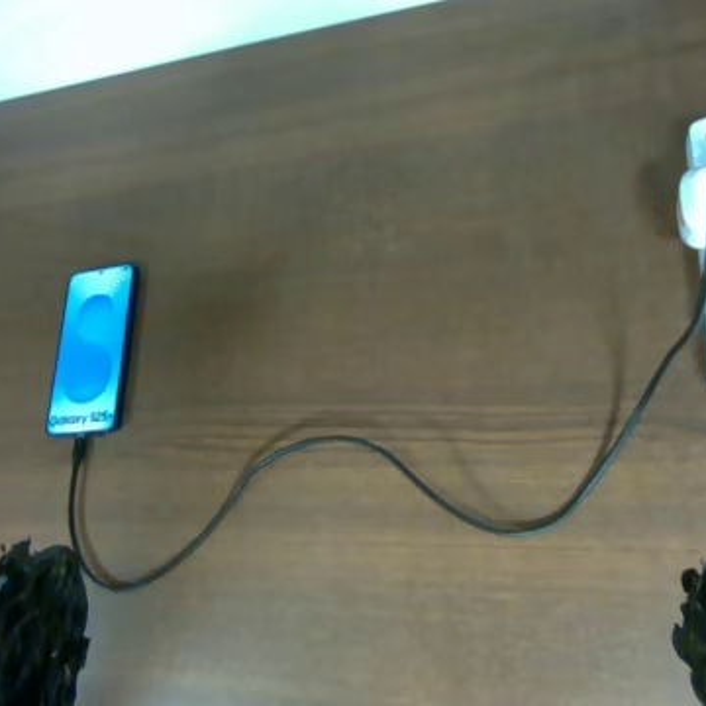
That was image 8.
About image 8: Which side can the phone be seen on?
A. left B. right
A. left
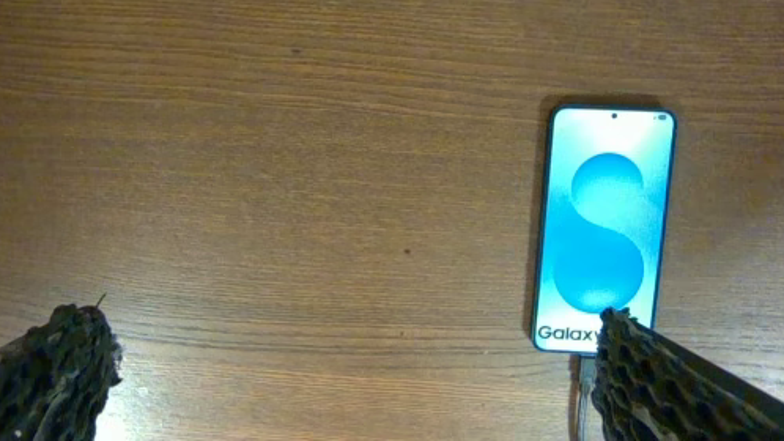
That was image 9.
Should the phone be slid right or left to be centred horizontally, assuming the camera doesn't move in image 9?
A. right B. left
B. left
